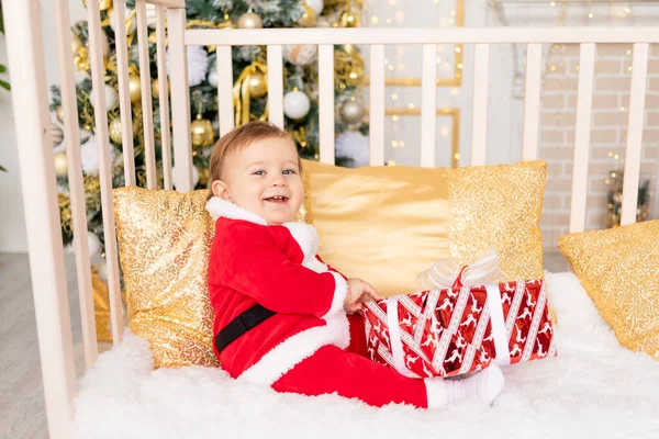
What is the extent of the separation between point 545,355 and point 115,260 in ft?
2.28

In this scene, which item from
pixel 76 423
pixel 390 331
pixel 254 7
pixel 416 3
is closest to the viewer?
pixel 76 423

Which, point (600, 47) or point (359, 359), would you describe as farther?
point (600, 47)

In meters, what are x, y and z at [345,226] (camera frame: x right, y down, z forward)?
(0.03, 0.01, 1.15)

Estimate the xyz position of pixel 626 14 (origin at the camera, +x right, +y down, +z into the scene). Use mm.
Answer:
(1233, -850, 2586)

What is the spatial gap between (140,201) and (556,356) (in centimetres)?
74

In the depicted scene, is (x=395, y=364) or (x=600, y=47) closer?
(x=395, y=364)

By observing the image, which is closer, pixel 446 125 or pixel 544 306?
pixel 544 306

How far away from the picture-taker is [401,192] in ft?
3.86

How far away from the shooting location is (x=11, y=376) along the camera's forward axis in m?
1.54

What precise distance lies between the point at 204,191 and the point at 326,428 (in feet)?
1.74

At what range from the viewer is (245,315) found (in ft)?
3.12

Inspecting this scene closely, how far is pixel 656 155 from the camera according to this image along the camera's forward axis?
8.73 ft

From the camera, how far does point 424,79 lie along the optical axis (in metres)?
1.33

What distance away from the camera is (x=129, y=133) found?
3.64 feet

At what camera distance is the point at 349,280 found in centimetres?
105

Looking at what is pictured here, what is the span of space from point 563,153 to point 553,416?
2.10 meters

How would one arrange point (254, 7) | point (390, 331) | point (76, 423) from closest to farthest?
point (76, 423)
point (390, 331)
point (254, 7)

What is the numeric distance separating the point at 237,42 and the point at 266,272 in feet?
1.98

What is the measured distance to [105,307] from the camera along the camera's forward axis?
5.82 feet

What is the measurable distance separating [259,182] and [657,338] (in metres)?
0.71

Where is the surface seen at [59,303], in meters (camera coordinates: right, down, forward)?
(-0.34, 0.11, 0.79)

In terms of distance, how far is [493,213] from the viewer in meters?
1.15
